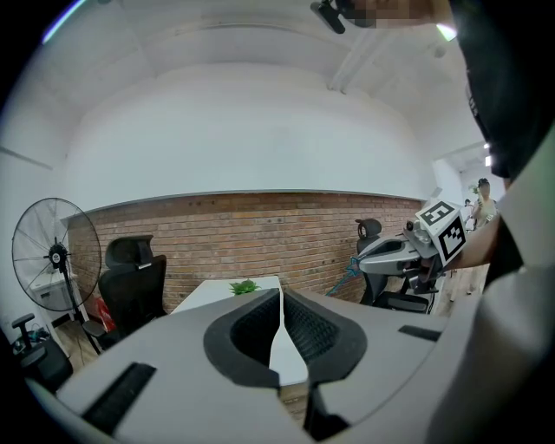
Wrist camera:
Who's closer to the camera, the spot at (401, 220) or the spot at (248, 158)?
the spot at (248, 158)

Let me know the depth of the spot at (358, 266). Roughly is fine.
21 centimeters

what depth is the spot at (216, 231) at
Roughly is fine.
99 centimeters

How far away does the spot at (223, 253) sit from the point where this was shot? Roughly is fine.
100 centimeters

